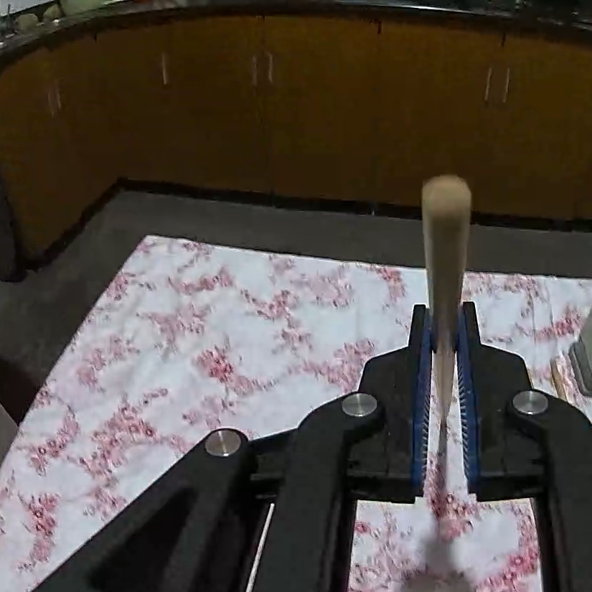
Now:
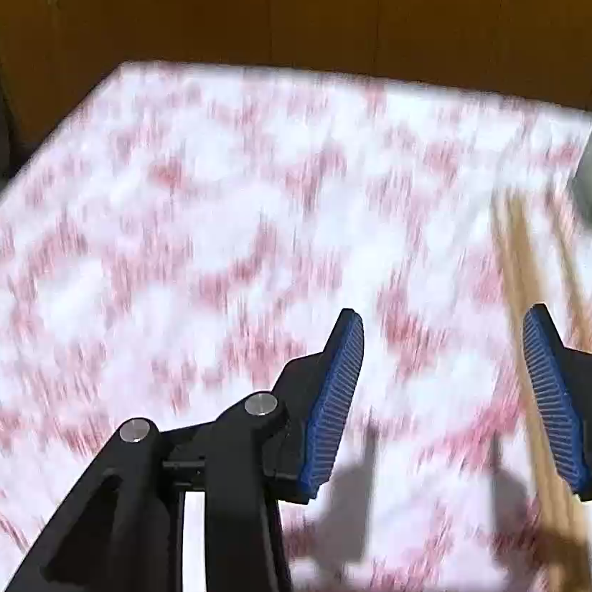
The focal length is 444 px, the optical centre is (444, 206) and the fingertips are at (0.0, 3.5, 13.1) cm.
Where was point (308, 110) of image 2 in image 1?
[335, 297]
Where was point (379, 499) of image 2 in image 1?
out of view
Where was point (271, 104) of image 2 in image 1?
[300, 289]
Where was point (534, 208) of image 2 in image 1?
[541, 382]
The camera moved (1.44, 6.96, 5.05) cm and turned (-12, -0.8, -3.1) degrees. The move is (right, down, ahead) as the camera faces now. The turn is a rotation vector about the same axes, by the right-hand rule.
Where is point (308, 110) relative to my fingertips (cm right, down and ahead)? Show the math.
In image 1: (335, 297)
Lens distortion: too large to triangulate
Depth by eye ≈ 32.9 cm
Right of the camera ≈ -10.6 cm
Down from the camera ≈ -7.5 cm
Offset = (right, down, depth) − fingertips = (-10.6, -7.5, 32.9) − (0.0, 3.5, 13.1) = (-10.6, -11.0, 19.8) cm
Between the fingers? no
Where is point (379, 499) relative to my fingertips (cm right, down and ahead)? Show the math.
In image 1: out of view, so can't triangulate
Depth by eye ≈ 14.8 cm
Right of the camera ≈ -2.6 cm
Down from the camera ≈ 11.7 cm
Offset = (right, down, depth) − fingertips = (-2.6, 11.7, 14.8) − (0.0, 3.5, 13.1) = (-2.6, 8.2, 1.7) cm
Between the fingers? no
